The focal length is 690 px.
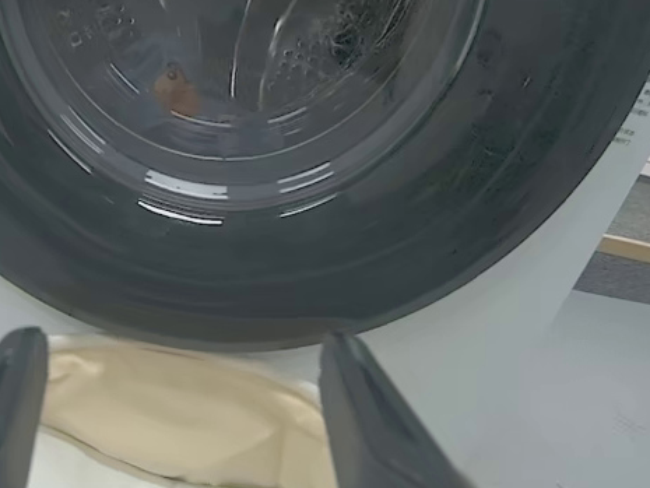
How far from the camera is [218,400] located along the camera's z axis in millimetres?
555

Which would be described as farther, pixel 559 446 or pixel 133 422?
pixel 559 446

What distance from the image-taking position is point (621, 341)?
3.897ft

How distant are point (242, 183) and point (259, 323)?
104 mm

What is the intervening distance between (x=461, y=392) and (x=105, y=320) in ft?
1.000

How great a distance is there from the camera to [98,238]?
1.506ft

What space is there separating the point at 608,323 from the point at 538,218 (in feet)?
2.738

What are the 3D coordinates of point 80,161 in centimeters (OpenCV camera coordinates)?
(-17.4, -5.9, 47.0)

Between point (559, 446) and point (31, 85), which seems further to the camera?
point (559, 446)

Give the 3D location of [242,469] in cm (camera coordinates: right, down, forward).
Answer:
(-7.2, 19.6, 58.8)

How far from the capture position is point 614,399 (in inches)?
40.97

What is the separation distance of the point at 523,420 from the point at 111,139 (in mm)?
676

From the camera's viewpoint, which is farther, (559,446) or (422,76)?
(559,446)

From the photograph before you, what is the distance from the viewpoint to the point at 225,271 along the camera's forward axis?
481mm

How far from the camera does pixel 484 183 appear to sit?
46.6 cm

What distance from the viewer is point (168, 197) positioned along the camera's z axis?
505mm

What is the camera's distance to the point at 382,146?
1.595 ft

